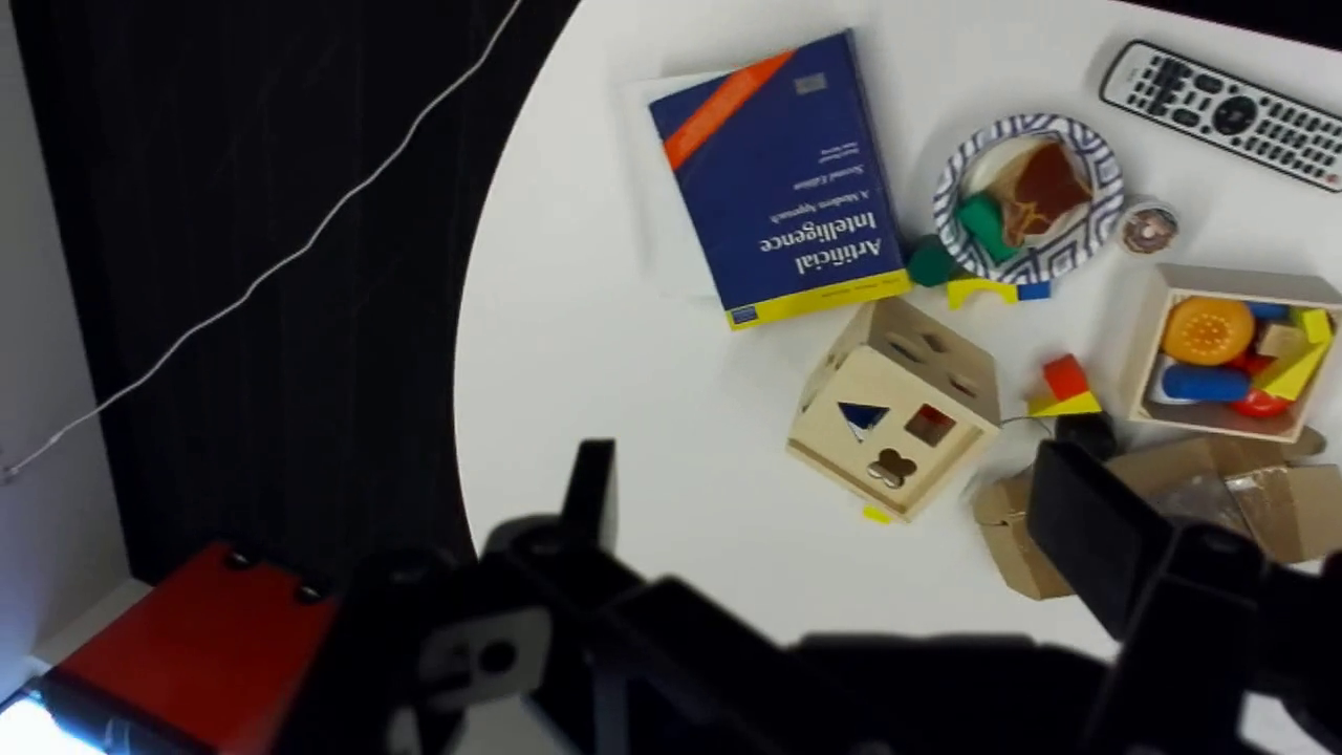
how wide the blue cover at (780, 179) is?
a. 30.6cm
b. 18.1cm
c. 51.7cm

b

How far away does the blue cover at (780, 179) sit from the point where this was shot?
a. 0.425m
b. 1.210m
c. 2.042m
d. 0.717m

d

